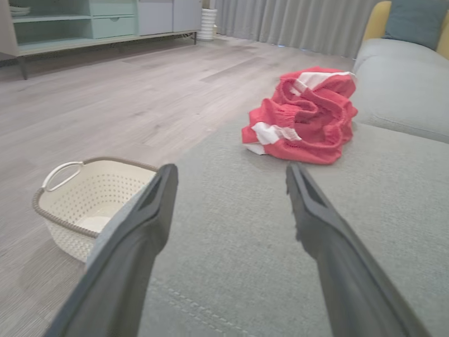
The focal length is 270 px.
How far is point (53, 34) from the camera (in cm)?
181.5
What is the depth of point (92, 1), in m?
1.83
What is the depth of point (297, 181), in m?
0.09
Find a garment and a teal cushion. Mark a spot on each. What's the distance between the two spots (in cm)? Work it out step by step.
Garment: at (315, 104), depth ~ 42.2 cm
Teal cushion: at (417, 13), depth ~ 231.7 cm
Offset in the image plane ~ 186.3 cm
Depth offset = 231.7 - 42.2 = 189.5 cm
Distance = sqrt(offset in the image plane**2 + depth offset**2) = sqrt(186.3**2 + 189.5**2) = 265.7 cm
